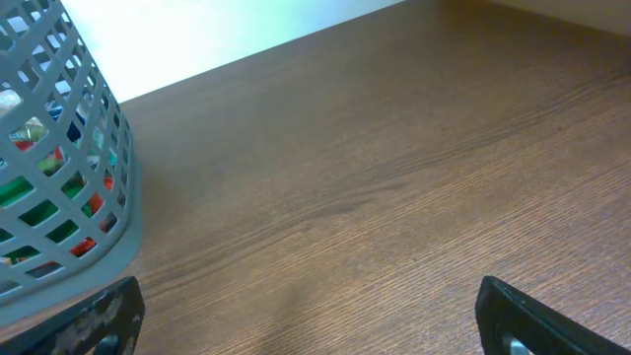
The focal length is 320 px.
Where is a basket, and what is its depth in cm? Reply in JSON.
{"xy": [69, 169], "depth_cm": 22.4}
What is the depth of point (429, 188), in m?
0.291
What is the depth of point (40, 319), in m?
0.269
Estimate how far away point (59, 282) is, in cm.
26.5
